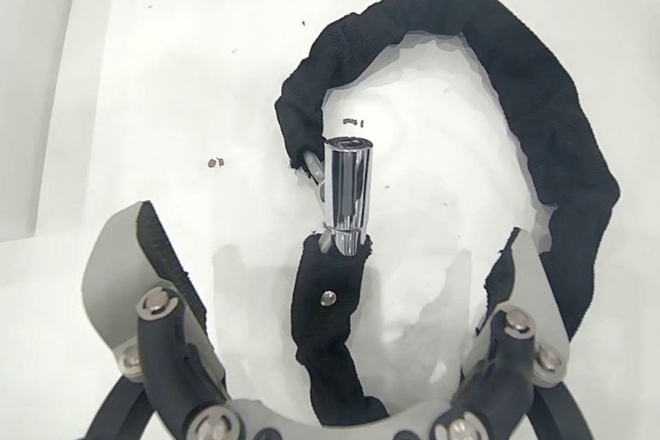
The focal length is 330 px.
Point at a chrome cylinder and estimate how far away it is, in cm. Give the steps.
Pixel: (347, 155)
Opposite edges: (324, 194), (369, 197)
Size in the image = sqrt((369 - 324)^2 + (197 - 194)^2) = 45 px
Real size: about 1.5 cm
Distance from the camera = focal length * real size / size in the image = 330 * 1.5 / 45 = 11.0 cm
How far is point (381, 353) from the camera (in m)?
0.153
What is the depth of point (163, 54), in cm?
20.9
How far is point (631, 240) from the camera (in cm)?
15.7
